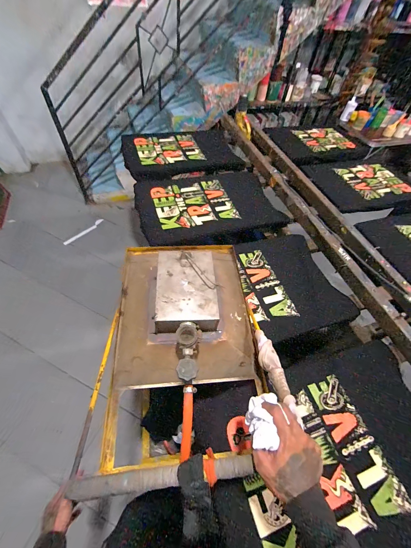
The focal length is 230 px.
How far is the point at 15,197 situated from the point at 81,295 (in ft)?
3.075

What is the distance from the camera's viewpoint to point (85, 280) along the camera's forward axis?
1965 millimetres

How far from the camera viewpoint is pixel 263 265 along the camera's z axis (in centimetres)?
84.2

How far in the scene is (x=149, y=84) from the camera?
5.263ft

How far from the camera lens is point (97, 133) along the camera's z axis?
1.799m

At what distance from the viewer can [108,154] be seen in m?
1.919

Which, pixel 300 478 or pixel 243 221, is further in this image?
pixel 243 221

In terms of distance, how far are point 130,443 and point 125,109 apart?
2.062 metres

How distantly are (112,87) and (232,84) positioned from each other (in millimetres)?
840

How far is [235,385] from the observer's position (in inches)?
23.05

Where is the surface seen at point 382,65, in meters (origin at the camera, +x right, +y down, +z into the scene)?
(1.478, -1.748, 1.938)

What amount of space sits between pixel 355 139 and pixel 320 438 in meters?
2.233

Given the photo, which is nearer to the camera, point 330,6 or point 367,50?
point 330,6

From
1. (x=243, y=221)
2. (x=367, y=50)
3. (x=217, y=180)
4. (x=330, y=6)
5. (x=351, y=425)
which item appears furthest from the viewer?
(x=367, y=50)

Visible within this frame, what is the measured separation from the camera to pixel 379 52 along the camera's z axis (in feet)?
6.227

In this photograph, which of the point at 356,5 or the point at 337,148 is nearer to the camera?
the point at 337,148

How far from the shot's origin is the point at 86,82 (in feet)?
5.078

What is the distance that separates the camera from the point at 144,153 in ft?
3.762

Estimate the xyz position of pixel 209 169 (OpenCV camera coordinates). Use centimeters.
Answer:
(2.2, -52.6, 116.0)

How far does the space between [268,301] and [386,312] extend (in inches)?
14.20

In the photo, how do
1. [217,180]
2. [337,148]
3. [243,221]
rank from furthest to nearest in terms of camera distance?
[337,148] → [217,180] → [243,221]

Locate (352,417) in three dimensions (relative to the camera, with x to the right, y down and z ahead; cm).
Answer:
(36.4, 35.4, 57.2)

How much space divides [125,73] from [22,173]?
1242 mm
